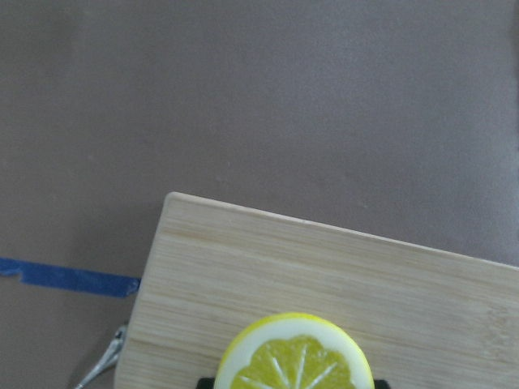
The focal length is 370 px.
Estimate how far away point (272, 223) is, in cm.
17.0
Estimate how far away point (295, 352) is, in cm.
12.1
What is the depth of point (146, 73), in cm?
20.5
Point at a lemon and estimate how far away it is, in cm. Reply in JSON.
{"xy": [287, 350], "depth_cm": 12.1}
